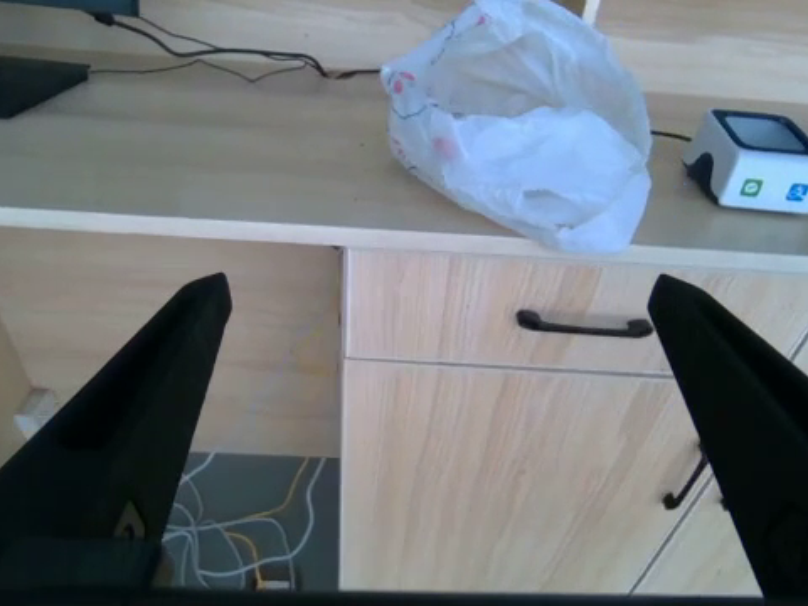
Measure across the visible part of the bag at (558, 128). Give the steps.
True size ≈ 23.7 cm
Edges: (405, 56), (647, 170)
Apparent size = √((647 - 405)² + (170 - 56)²) = 268 px
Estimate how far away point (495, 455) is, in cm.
65.0
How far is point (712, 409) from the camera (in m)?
0.108
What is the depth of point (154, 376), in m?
0.095
